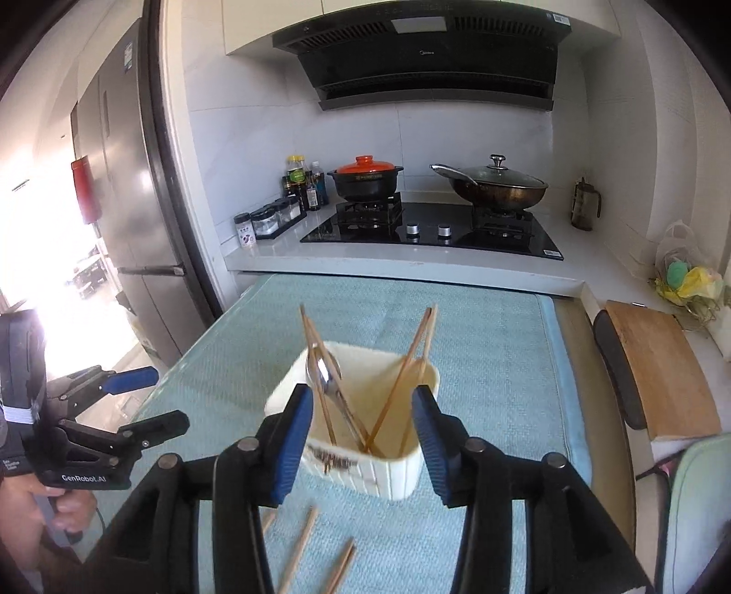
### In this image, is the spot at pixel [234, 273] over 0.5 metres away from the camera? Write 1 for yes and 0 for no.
1

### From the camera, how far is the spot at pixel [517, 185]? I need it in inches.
23 inches

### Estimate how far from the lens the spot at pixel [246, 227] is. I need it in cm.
80 centimetres

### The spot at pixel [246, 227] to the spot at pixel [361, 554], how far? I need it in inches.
34 inches

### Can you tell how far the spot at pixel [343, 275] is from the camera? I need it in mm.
709 millimetres

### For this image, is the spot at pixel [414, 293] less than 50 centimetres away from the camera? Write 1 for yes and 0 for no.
0

